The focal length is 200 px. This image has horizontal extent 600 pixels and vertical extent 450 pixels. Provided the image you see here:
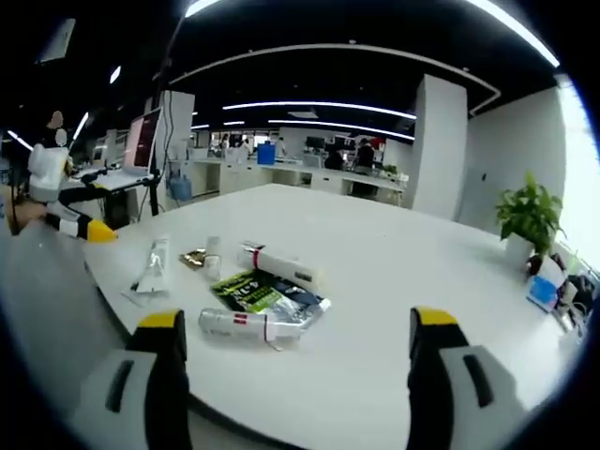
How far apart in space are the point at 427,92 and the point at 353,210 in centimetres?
241.6

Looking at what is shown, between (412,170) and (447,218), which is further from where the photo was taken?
(412,170)

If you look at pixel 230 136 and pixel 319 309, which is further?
pixel 230 136

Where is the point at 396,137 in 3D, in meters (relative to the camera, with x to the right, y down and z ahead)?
(2.619, -2.303, 4.433)

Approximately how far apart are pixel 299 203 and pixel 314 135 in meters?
4.995

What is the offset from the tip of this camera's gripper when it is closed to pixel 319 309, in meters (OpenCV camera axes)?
(0.020, 0.071, 0.140)

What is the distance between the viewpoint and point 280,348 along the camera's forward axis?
7.86 inches

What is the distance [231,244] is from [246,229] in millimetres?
99

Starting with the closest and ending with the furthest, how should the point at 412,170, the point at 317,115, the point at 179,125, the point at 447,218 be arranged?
the point at 447,218 < the point at 412,170 < the point at 179,125 < the point at 317,115

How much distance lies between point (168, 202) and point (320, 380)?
3537 millimetres

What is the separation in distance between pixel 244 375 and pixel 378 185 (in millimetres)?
2549

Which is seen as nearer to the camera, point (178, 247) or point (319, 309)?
point (319, 309)

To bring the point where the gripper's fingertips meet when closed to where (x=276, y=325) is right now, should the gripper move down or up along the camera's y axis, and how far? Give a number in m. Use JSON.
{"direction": "down", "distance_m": 0.066}

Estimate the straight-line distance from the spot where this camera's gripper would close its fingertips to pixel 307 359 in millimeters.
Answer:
117

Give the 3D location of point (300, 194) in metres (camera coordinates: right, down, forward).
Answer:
(0.013, -0.153, 1.031)

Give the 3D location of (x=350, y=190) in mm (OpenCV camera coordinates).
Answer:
(810, -509, 2960)

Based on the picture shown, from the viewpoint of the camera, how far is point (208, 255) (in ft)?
1.070

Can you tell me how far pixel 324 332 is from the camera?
230mm

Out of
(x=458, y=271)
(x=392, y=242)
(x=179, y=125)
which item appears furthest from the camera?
(x=179, y=125)

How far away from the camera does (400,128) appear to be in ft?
13.940

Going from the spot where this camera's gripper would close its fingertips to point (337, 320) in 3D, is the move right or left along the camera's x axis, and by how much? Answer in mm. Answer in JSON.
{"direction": "right", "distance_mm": 46}

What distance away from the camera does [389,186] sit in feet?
7.705

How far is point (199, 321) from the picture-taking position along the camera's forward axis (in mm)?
195

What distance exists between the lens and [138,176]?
1.613 ft

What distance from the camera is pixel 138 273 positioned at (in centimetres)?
26.9

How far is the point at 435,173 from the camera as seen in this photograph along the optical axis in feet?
6.886

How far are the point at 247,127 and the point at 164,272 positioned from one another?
5991 millimetres
